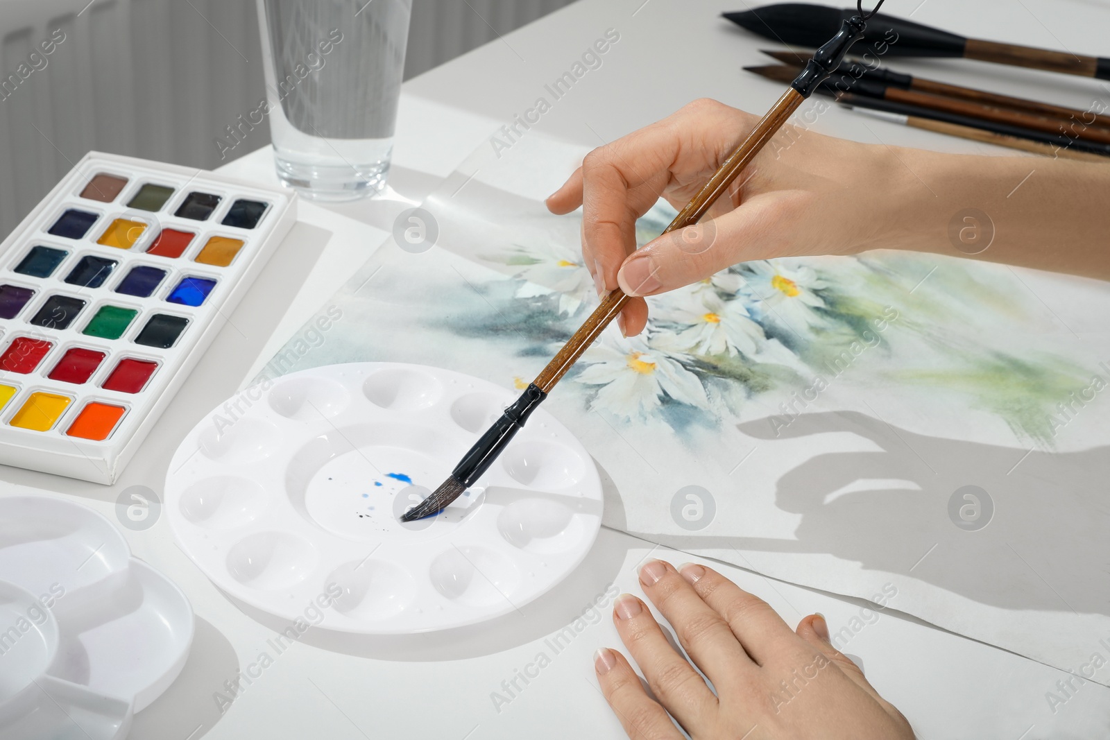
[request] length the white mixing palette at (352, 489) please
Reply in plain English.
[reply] The maximum extent of the white mixing palette at (352, 489) is roughly 173 mm.
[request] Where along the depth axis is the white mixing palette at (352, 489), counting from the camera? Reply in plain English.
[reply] The camera's distance to the white mixing palette at (352, 489) comes out to 599 mm.
